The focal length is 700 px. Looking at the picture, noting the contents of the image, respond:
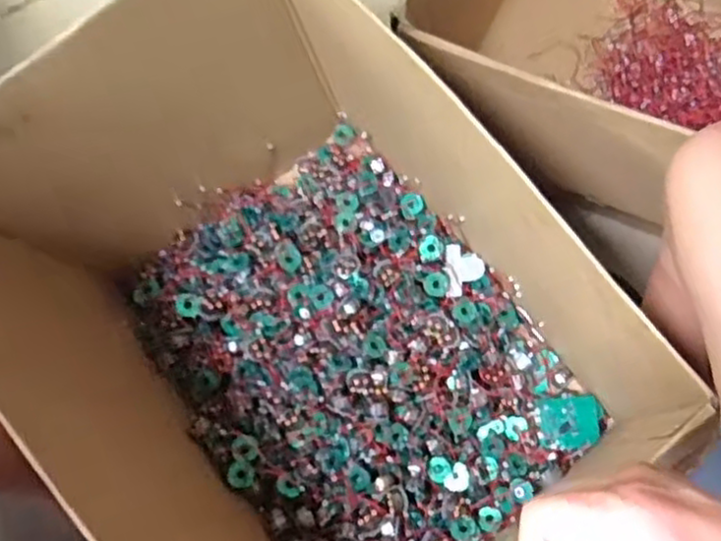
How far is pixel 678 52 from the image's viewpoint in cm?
104.5

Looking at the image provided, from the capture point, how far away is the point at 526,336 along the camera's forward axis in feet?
3.26

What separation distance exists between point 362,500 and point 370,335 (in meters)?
0.21

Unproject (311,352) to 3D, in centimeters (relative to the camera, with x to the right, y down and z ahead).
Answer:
(-6.0, 11.3, 96.1)

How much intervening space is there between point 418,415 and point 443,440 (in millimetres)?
46

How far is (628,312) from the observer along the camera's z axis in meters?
0.55

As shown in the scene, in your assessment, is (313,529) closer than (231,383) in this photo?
Yes

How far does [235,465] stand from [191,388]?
143mm

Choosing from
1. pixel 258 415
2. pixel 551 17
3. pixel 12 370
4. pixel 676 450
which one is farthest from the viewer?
pixel 551 17

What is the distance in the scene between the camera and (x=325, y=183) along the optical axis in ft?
3.56

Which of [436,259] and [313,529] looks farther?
[436,259]

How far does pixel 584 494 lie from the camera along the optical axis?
0.886 feet

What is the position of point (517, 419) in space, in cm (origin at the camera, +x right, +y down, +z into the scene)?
(22.7, 21.4, 96.9)

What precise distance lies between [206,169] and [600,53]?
2.074ft

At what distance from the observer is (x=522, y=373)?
96.6 centimetres

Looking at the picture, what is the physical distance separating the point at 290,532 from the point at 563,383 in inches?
16.34

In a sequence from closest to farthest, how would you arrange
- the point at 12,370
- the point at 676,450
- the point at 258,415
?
1. the point at 676,450
2. the point at 12,370
3. the point at 258,415

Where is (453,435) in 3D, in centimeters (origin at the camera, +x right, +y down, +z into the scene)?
(12.8, 22.1, 91.8)

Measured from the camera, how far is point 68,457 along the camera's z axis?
825mm

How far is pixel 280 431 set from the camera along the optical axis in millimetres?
929

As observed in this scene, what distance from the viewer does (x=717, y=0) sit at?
1054 mm

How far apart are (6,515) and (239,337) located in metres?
0.45

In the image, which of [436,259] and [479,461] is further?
[436,259]
